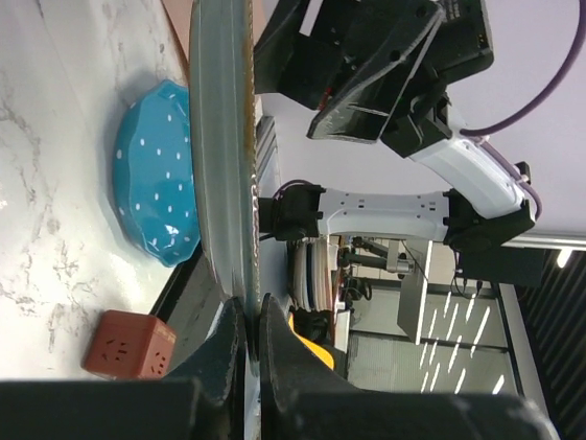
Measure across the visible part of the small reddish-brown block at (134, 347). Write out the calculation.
True size ≈ 7.3 cm
Edges: (93, 339), (171, 355)
Apparent size = √((171 − 93)² + (355 − 339)²) = 80 px
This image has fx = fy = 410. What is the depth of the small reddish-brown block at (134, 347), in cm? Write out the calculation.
Distance from the camera = focal length × true size / apparent size = 410 × 7.3 / 80 = 37.4 cm
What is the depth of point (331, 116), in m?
0.27
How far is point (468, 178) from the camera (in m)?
0.50
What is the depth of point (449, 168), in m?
0.48
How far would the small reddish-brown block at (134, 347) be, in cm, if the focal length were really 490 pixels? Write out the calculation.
Distance from the camera = focal length × true size / apparent size = 490 × 7.3 / 80 = 44.7 cm
